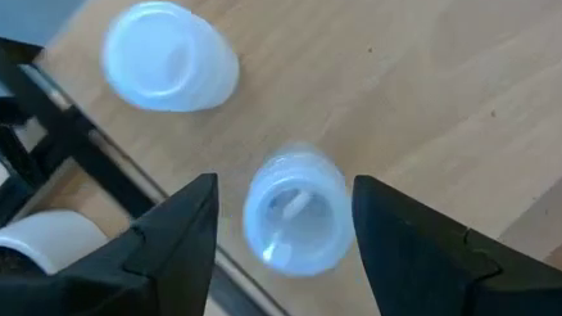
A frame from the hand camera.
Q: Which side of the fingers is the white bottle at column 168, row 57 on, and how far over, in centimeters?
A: Left: 3.5 centimeters.
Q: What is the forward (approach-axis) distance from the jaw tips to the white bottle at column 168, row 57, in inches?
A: ~0.8 inches.
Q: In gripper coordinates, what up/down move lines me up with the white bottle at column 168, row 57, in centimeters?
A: Up: 3.3 centimeters.
